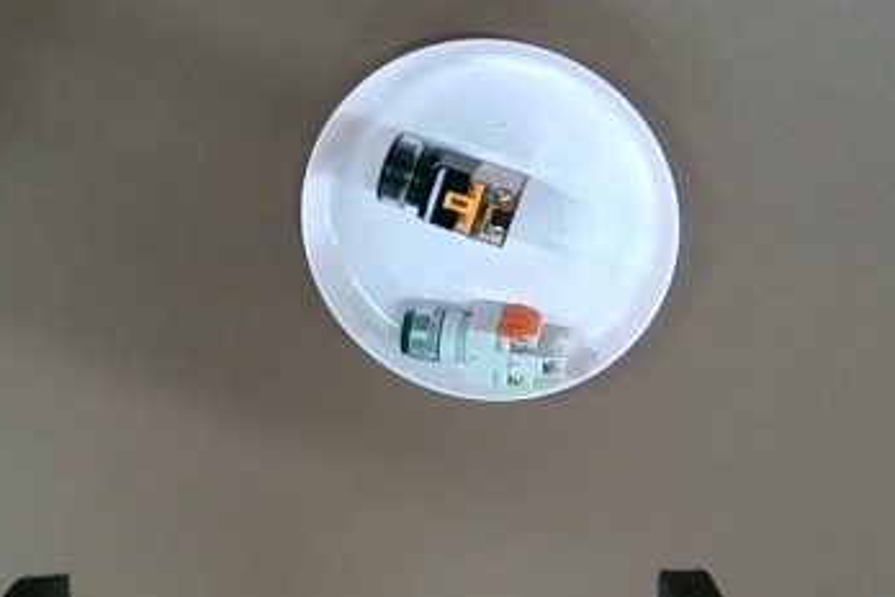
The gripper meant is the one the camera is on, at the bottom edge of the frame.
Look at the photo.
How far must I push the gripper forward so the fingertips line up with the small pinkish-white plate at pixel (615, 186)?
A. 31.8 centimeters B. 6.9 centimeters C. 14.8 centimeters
A.
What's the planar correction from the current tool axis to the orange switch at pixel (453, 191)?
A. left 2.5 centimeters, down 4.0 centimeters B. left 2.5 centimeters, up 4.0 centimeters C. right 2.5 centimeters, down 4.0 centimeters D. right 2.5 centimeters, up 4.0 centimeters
D.
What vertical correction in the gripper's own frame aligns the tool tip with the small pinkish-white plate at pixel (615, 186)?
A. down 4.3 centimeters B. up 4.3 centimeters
B.
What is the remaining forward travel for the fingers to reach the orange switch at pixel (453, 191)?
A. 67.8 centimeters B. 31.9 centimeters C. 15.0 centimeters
B.
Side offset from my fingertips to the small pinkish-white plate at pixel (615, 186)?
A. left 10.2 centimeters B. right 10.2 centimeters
B.
